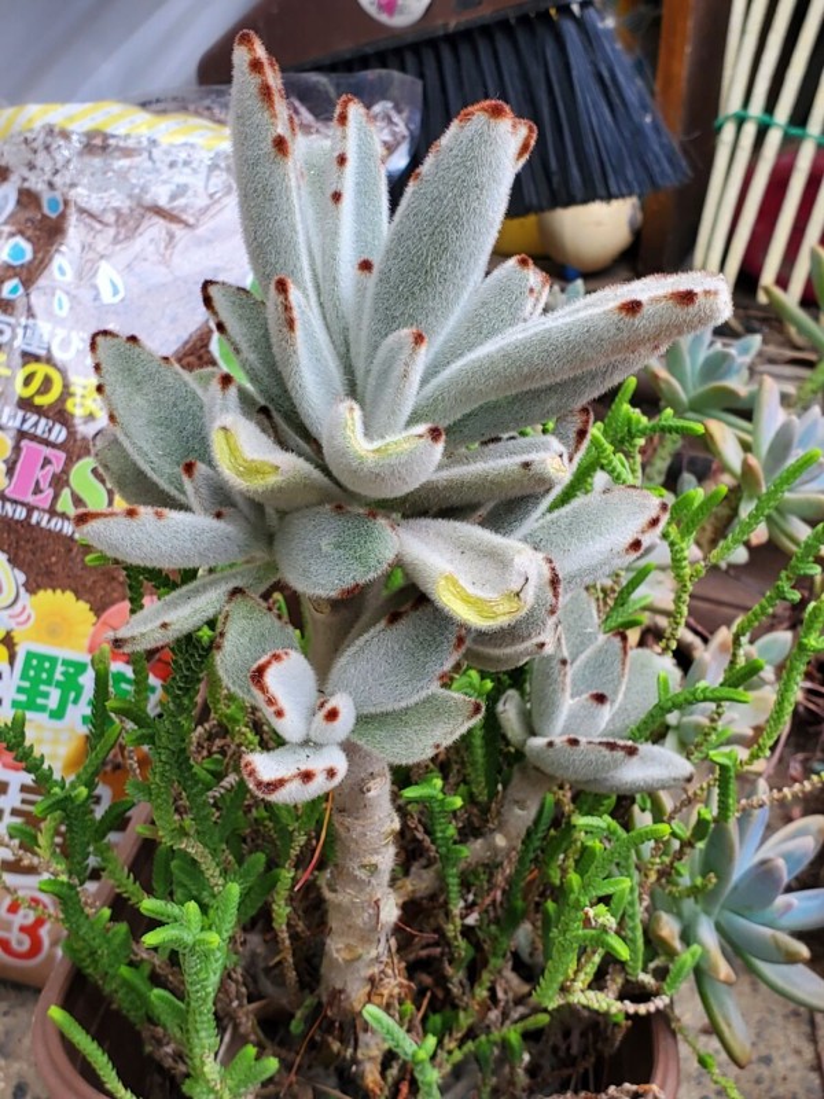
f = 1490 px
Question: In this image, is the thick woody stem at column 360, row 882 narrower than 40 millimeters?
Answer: Yes

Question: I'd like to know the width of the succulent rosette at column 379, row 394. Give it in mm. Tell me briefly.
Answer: 147 millimeters, roughly.

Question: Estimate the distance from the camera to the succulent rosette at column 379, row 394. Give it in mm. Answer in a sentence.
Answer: The depth is 321 millimeters.

